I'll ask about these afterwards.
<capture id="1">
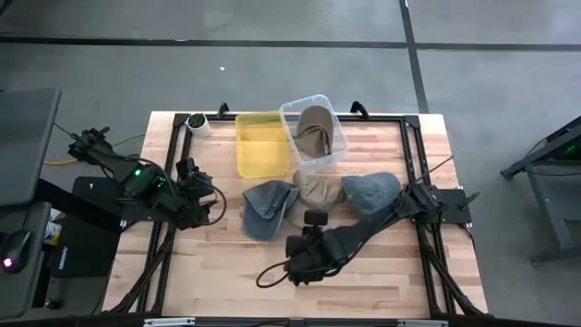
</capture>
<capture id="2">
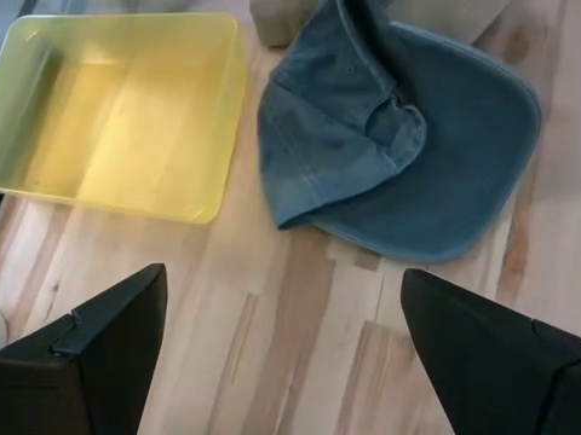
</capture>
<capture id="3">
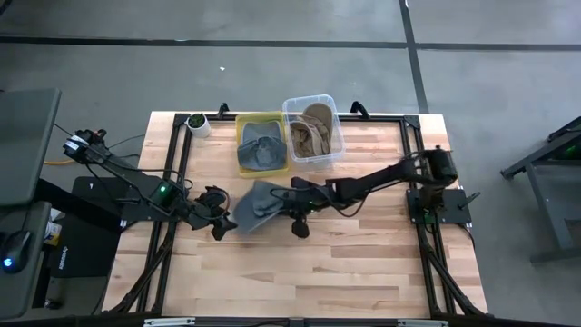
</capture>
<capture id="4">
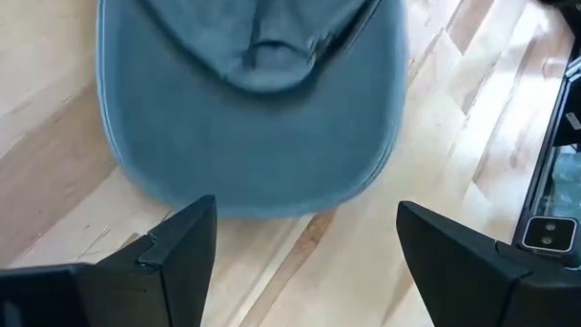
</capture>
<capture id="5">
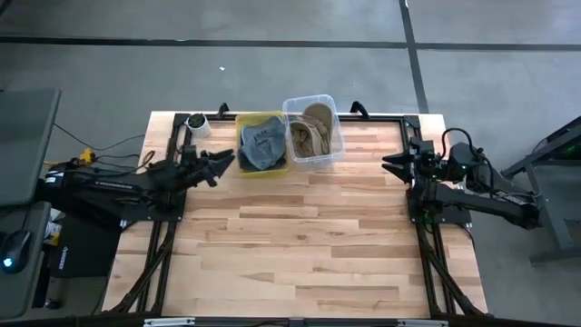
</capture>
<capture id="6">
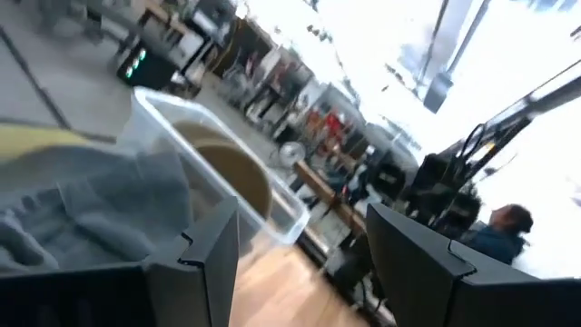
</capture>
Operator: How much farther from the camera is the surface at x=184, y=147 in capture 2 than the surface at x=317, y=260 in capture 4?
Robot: 15.7 cm.
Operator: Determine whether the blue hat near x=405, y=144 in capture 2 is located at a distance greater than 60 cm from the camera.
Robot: Nope.
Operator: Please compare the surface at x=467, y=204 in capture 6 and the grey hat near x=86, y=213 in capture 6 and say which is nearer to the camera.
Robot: The grey hat near x=86, y=213 in capture 6.
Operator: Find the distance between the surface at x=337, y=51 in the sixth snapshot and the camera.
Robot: 485.1 cm.
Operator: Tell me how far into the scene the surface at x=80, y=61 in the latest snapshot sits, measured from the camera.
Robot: 274.7 cm.
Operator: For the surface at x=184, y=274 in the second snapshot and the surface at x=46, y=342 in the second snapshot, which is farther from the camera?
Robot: The surface at x=184, y=274 in the second snapshot.
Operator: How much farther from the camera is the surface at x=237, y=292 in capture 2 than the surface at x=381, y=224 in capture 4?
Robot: 8.0 cm.
